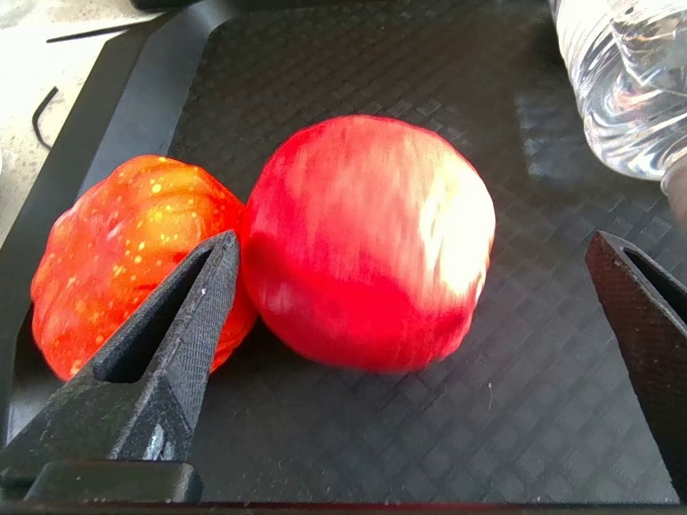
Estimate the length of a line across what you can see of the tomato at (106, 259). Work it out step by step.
True span ≈ 7.6 cm
Edge pixels: (32, 326), (205, 171)
Apparent span = √((205 − 32)² + (326 − 171)²) = 232 px
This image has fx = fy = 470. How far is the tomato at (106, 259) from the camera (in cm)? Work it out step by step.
Distance from the camera = focal length × true span ÷ apparent span = 470 × 7.6 ÷ 232 = 15.4 cm
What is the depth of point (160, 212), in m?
0.148
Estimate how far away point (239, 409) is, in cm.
18.3
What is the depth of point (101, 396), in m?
0.069
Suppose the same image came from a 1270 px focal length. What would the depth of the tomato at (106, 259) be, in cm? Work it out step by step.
Distance from the camera = focal length × true span ÷ apparent span = 1270 × 7.6 ÷ 232 = 41.6 cm
